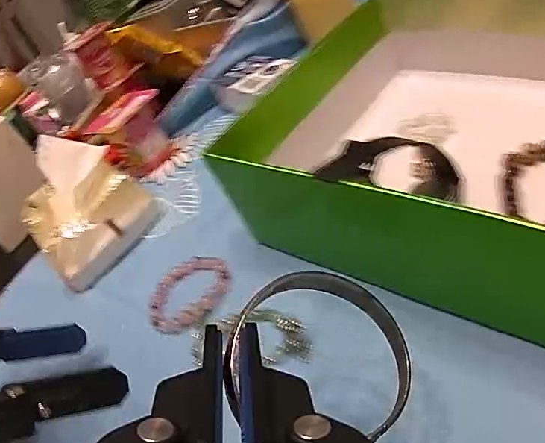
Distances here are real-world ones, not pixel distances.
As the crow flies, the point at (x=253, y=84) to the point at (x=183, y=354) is 9.7 inches.
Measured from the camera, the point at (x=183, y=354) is 9.8 inches away.
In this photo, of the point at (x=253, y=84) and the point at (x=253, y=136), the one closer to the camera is the point at (x=253, y=136).
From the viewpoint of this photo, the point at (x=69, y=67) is 22.5 inches away.
